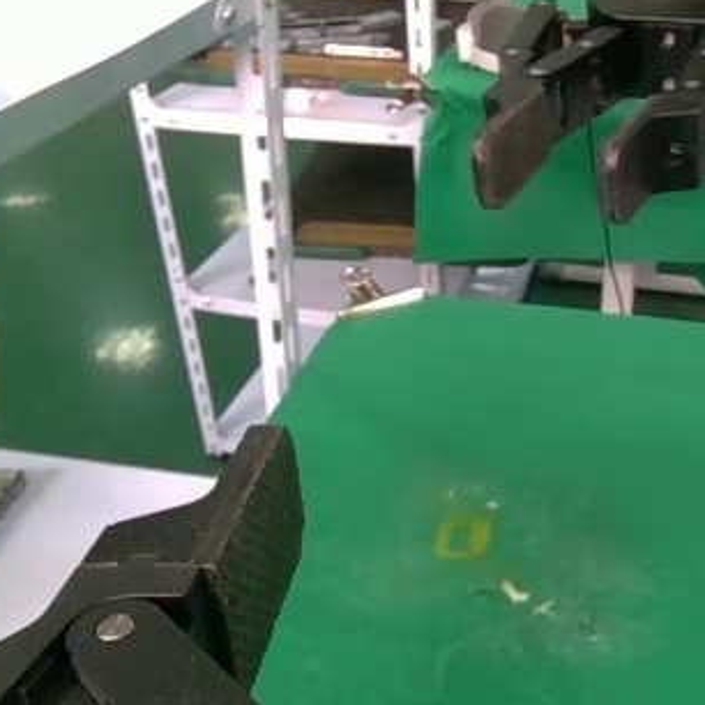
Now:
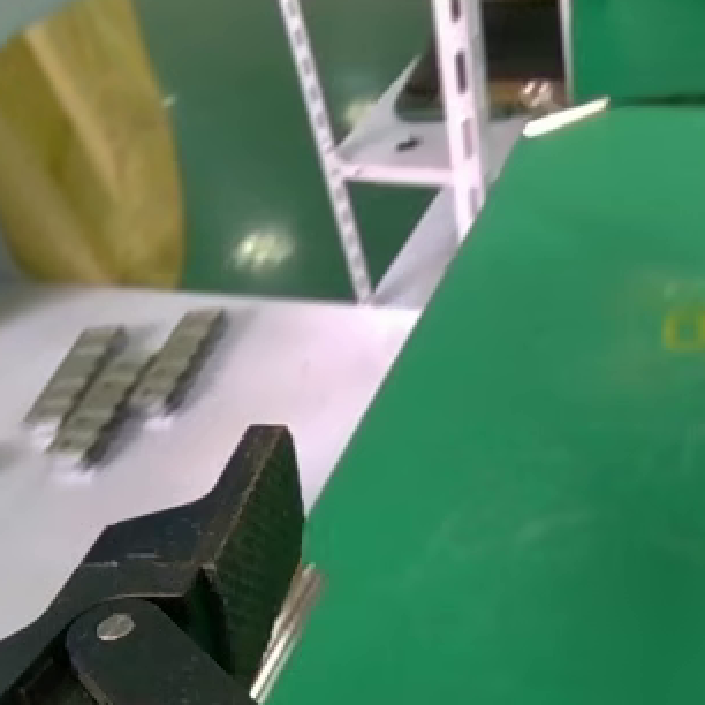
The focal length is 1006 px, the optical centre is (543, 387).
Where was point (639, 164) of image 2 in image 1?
[442, 358]
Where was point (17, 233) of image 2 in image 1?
out of view
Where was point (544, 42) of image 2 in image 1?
[403, 189]
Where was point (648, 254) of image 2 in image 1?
[436, 455]
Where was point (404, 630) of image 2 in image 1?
out of view
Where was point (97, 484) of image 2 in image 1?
out of view
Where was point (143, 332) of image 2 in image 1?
out of view
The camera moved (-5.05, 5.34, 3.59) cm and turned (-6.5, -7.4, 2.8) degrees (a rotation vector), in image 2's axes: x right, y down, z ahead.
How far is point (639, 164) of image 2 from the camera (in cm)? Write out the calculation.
Match in image 1: (442, 358)
Lens distortion: small
With the camera's turn undone = (442, 358) rotated by (6.5, 7.4, -2.8) degrees = (568, 245)
Parallax in y = 245 − 164 = 81 px
Pixels from centre = 245 − 387 = -142 px
Depth = (focal length × move down − pixels from centre × move ahead) / parallax = (1006 × 5.34 − (-142) × 3.59) / 81 = (5372.04 − (-509.78)) / 81 = 5881.82 / 81 = 72.6 cm
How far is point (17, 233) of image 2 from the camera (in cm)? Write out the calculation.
Match in image 1: out of view, so can't triangulate
Depth ≈ 87.5 cm
